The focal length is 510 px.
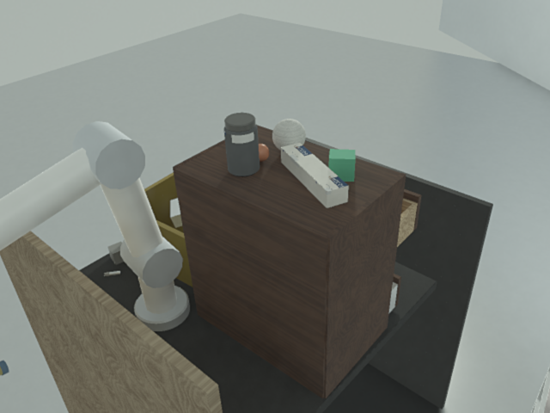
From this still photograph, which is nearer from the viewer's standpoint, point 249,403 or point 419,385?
point 249,403

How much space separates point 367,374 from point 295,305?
1.319 m

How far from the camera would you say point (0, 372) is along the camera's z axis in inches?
42.75

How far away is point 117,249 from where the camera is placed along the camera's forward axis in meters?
1.489

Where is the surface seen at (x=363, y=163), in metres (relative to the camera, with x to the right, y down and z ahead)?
(0.181, -0.088, 1.060)

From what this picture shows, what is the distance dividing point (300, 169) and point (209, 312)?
19.01 inches

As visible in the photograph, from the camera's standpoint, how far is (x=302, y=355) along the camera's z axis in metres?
1.077

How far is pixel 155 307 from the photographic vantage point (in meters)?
1.266

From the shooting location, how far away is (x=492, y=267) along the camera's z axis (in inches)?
106.41

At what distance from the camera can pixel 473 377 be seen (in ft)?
7.040

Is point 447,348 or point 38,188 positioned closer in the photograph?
point 38,188

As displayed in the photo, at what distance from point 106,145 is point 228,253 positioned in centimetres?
32.8

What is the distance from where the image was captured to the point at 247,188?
0.999 meters

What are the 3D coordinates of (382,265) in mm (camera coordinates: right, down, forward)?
(228, 125, 1093)

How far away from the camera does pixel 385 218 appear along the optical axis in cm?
101.6

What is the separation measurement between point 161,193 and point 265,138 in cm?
51.7

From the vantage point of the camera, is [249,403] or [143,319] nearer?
[249,403]
